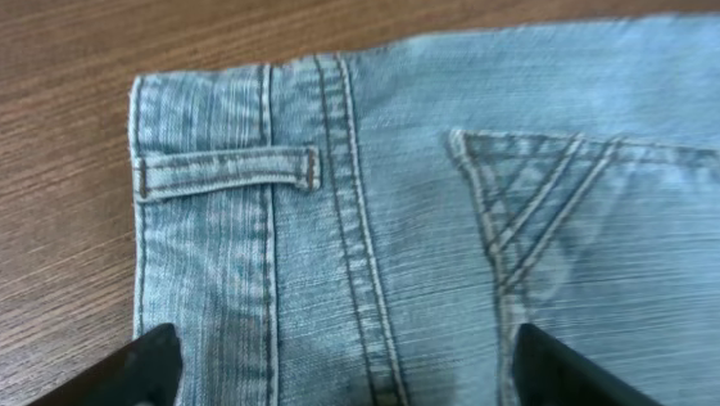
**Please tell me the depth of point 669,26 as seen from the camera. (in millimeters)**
I'd estimate 176 millimeters.

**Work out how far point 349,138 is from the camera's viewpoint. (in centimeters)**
Looks like 14.1 centimeters.

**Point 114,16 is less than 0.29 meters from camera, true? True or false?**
true

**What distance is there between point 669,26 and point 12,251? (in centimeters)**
Around 25.6 centimeters, point to point.

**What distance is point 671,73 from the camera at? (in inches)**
It's roughly 6.6 inches from the lens.

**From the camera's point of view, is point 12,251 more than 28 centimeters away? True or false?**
false

